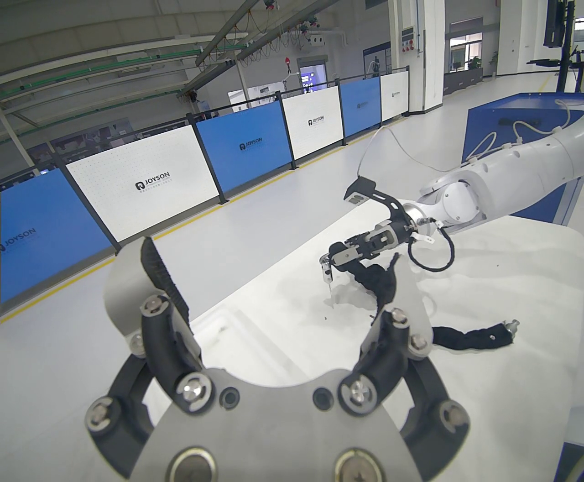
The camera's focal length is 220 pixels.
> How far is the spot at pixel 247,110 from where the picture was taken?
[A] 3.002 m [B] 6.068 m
A
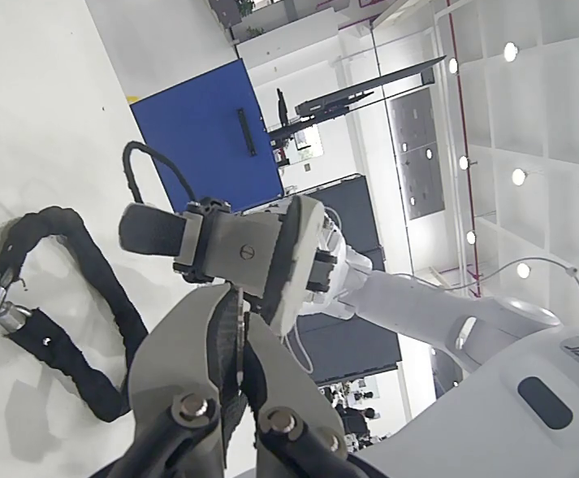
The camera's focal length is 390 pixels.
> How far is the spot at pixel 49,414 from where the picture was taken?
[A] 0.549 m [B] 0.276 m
B
